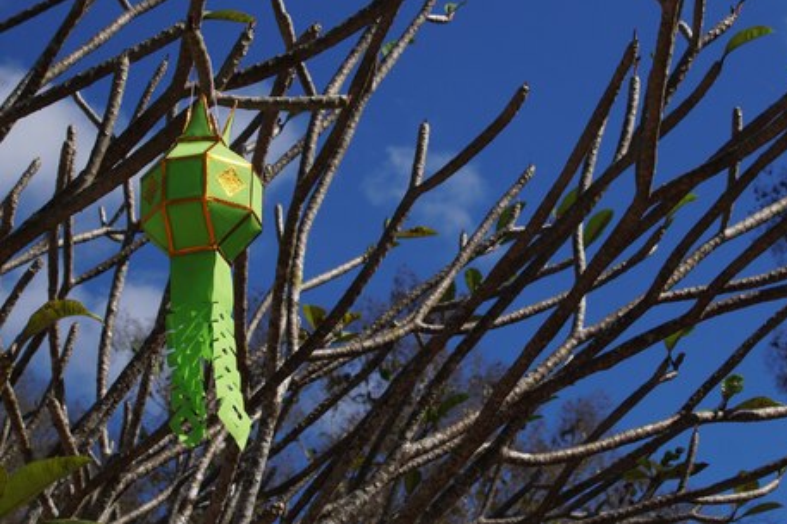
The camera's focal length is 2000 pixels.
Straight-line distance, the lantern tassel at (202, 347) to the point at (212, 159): 34 centimeters.
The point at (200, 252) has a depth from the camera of 354 centimeters.
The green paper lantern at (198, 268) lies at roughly 352 centimeters from the camera.
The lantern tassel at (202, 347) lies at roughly 343 centimeters from the camera.
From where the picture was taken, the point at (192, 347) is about 343 centimeters away.
